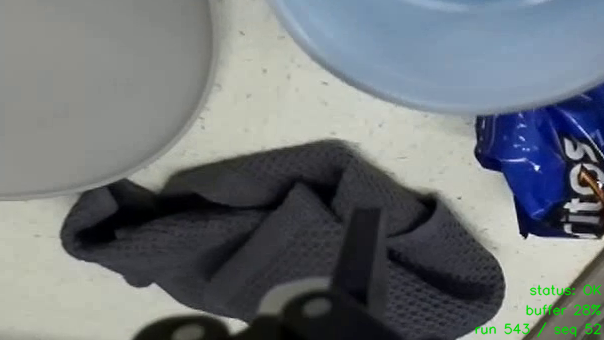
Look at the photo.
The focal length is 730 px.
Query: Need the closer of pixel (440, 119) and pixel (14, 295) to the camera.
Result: Pixel (440, 119).
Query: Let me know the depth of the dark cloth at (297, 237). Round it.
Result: 37cm.
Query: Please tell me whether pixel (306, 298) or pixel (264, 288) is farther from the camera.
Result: Pixel (264, 288).
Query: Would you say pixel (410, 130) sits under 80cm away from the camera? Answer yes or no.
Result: Yes.
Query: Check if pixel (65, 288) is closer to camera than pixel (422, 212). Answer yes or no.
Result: No.
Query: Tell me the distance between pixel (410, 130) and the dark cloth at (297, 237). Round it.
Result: 8cm.
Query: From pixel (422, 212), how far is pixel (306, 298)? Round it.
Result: 27cm.
